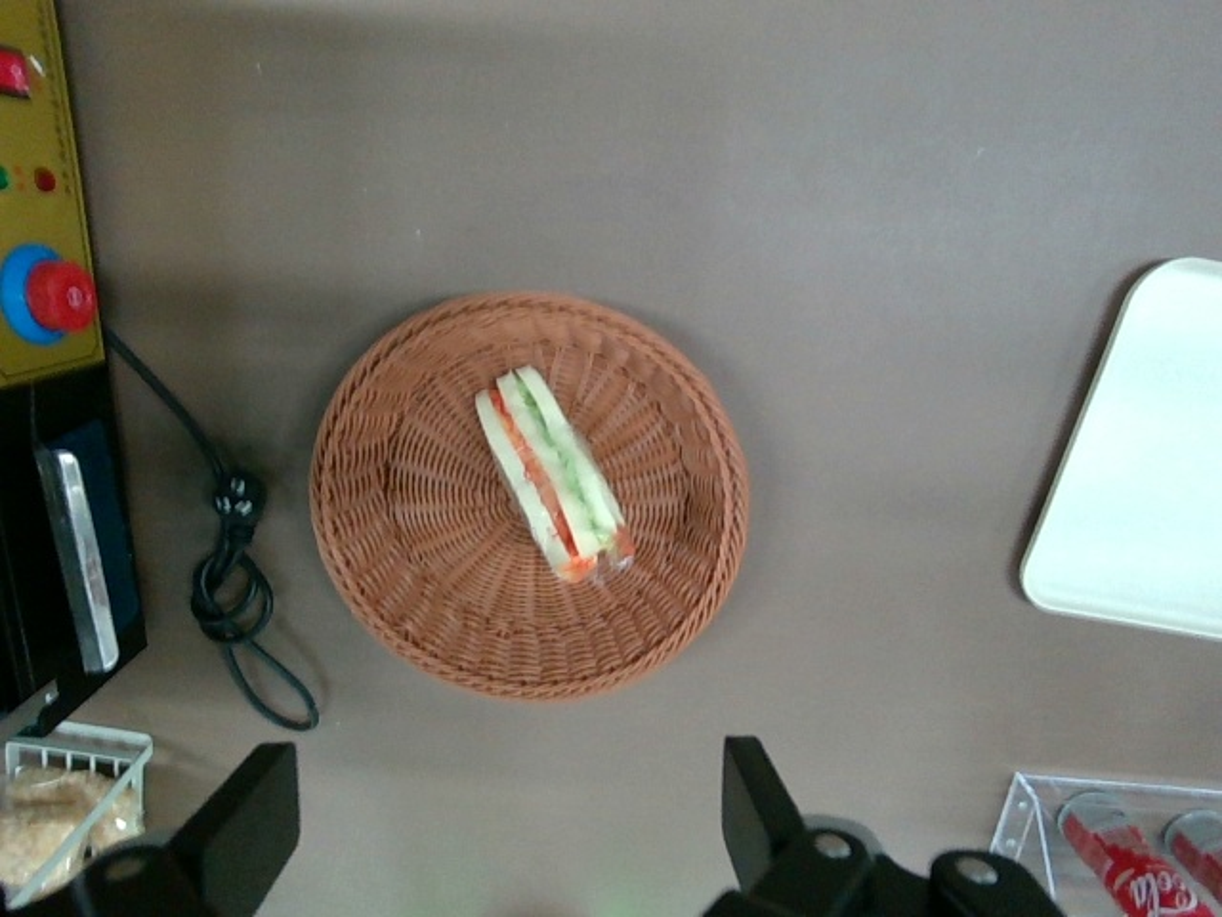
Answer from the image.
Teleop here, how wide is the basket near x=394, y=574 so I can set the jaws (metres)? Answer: 0.295m
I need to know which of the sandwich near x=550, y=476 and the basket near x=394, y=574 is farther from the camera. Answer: The basket
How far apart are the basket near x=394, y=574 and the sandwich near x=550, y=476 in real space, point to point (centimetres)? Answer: 17.1cm
